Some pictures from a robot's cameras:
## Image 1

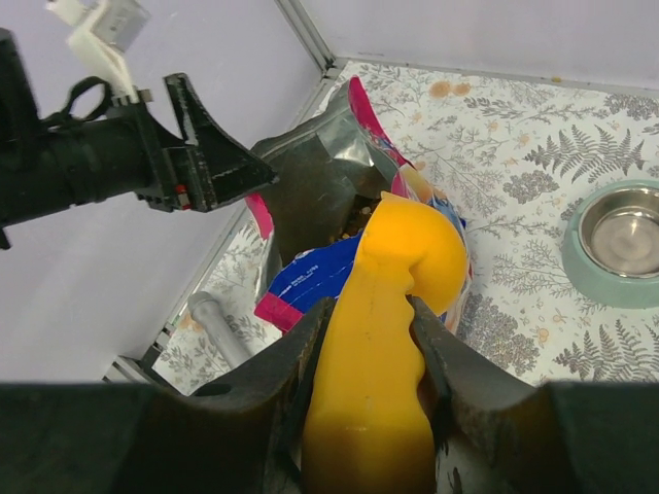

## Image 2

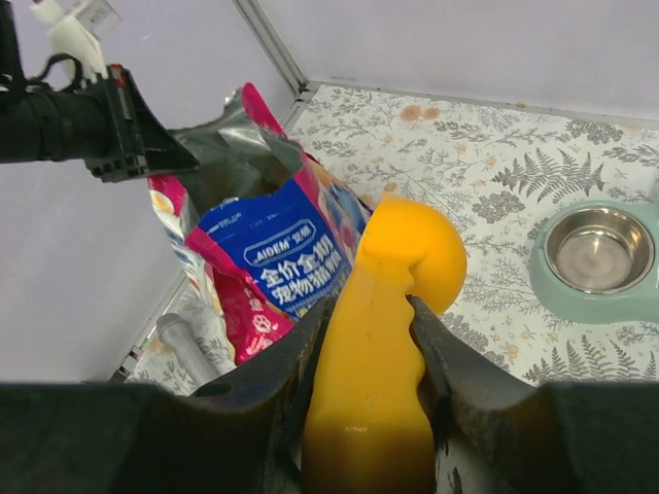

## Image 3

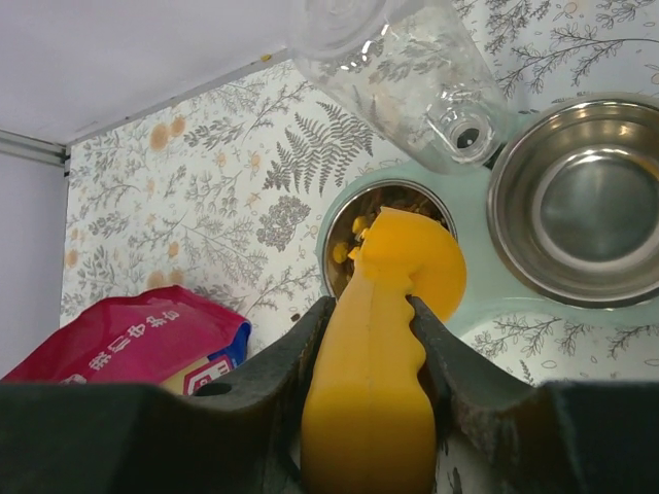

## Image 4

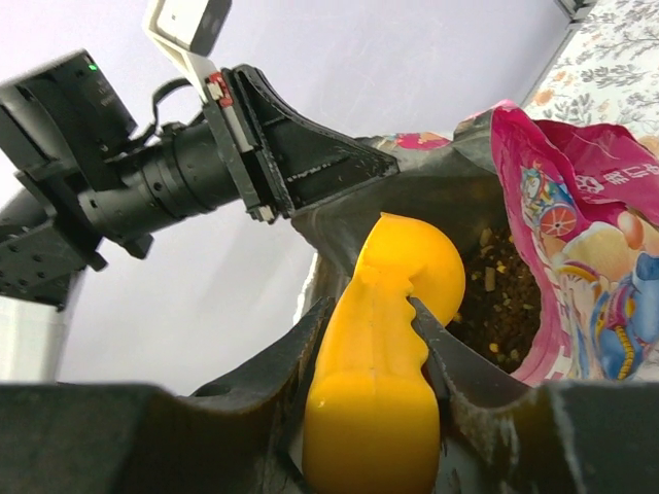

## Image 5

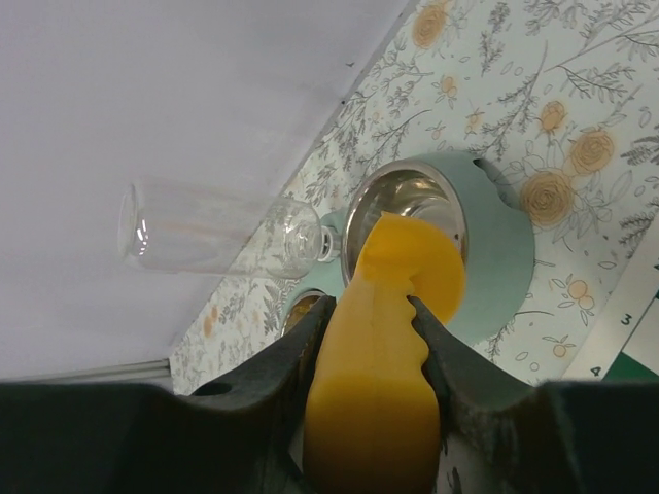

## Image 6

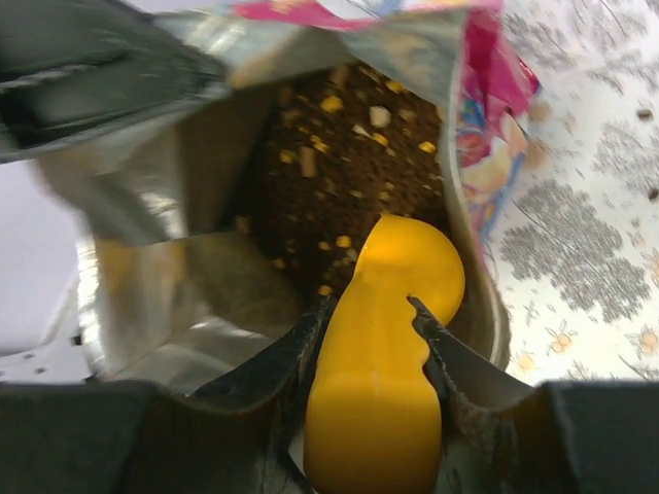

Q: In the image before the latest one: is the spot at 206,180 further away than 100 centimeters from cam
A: nope
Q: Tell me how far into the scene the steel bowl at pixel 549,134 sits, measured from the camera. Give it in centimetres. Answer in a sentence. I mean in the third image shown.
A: Judging by eye, the steel bowl at pixel 549,134 is 27.7 centimeters from the camera.
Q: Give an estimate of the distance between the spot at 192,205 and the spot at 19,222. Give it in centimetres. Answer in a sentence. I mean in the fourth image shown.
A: Measured in 3D, the distance from the spot at 192,205 to the spot at 19,222 is 11.7 centimeters.
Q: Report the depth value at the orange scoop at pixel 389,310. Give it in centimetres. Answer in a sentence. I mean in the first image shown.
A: Looking through the camera, the orange scoop at pixel 389,310 is about 12.2 centimeters away.
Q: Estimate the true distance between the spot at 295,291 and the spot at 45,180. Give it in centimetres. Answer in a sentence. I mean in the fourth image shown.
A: The straight-line distance between the spot at 295,291 and the spot at 45,180 is 53.5 centimeters.
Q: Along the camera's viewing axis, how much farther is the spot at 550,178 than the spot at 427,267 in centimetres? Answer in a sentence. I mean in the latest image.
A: With the spot at 427,267 set to zero depth, the spot at 550,178 sits at 19.4 centimeters.
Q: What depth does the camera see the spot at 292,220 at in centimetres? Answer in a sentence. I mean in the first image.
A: The camera depth at the spot at 292,220 is 50.5 centimeters.
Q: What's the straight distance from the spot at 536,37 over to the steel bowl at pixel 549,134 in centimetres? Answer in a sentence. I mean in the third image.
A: The steel bowl at pixel 549,134 lies at a distance from the spot at 536,37 of about 11.8 centimeters.
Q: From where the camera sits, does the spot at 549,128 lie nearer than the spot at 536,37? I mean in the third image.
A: yep
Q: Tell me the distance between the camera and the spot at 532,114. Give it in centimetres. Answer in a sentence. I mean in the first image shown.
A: The picture puts the spot at 532,114 at a depth of 66.5 centimeters.
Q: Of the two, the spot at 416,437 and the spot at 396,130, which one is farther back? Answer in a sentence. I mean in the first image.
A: Comparing the spot at 416,437 with the spot at 396,130, the object at greater depth is the spot at 396,130.
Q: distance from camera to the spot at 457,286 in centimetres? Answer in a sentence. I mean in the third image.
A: Along the camera's viewing axis, the spot at 457,286 is 18.4 centimeters out.
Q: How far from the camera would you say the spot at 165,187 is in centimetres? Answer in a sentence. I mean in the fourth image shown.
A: The camera is separated from the spot at 165,187 by 30.1 centimeters.
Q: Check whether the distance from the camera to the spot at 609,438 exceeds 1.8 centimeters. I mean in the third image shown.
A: yep
